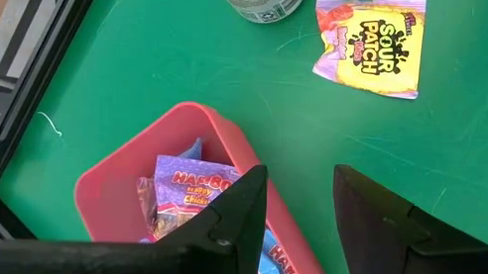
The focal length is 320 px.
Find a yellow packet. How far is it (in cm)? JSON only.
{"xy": [369, 61], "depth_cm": 22.7}
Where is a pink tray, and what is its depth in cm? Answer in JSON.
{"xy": [107, 201], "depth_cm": 25.5}
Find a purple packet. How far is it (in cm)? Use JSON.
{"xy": [190, 180], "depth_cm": 24.3}
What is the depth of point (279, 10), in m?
0.240
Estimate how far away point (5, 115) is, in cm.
33.4
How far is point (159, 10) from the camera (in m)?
0.299
